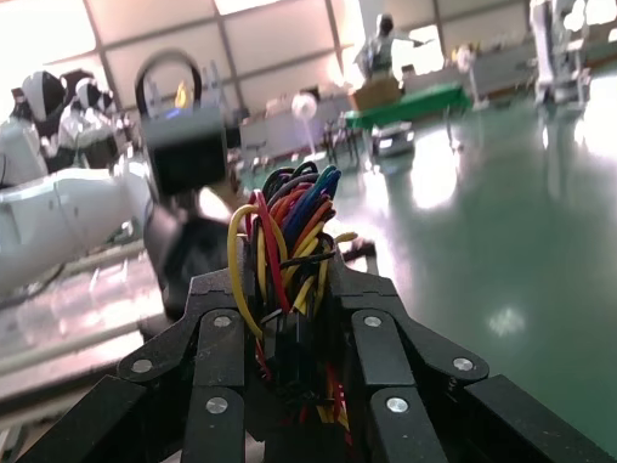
Which one is closer up, the surface at <157, 30> or the surface at <515, 34>?
a) the surface at <157, 30>
b) the surface at <515, 34>
Answer: a) the surface at <157, 30>
Which one is closer up, the surface at <594, 28> or the surface at <490, 161>?
a) the surface at <490, 161>
b) the surface at <594, 28>
Answer: a) the surface at <490, 161>
The surface at <244, 114> closer than 3 meters to the lens?
a) Yes
b) No
Answer: b) No
If you measured straight from the surface at <437, 26> to the surface at <515, 34> with a ruler, what would you get?
a) 4.36 meters
b) 2.15 meters
c) 8.82 meters
d) 1.06 meters
Answer: d) 1.06 meters
Calculate the distance from the surface at <244, 114> to the surface at <490, 161>.
a) 1.63 meters
b) 0.84 meters
c) 3.14 meters
Answer: c) 3.14 meters
